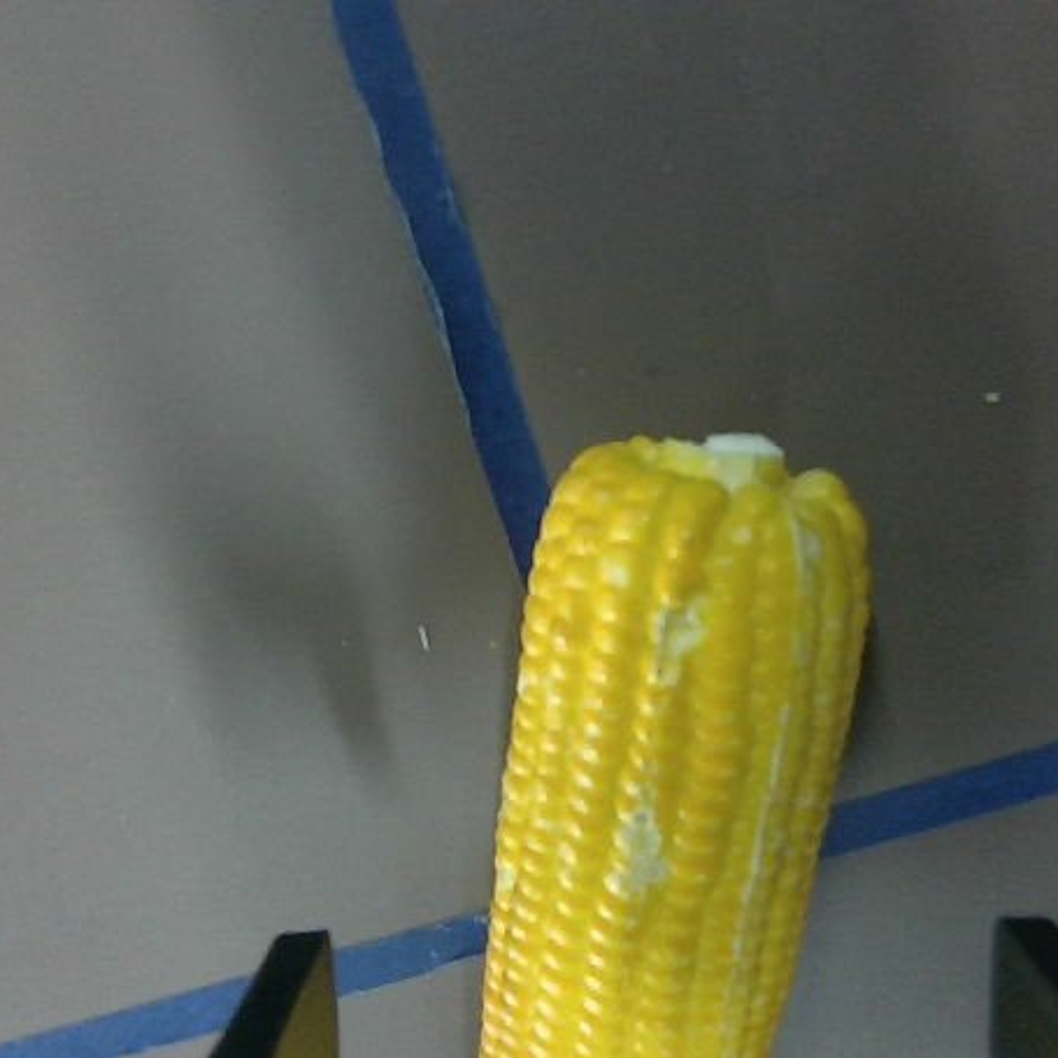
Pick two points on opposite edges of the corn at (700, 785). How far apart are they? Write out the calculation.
Real span ~ 4.8 cm
Edge pixels: (507, 762), (830, 802)
Span in the image = sqrt((830 - 507)**2 + (802 - 762)**2) = 325 px
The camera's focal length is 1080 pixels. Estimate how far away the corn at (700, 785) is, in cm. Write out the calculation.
Distance from the camera = focal length * real span / span in the image = 1080 * 4.8 / 325 = 16.0 cm
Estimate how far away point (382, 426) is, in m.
0.185
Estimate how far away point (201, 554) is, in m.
0.191
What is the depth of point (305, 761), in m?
0.199
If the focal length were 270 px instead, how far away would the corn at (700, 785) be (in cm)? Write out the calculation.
Distance from the camera = focal length * real span / span in the image = 270 * 4.8 / 325 = 4.0 cm
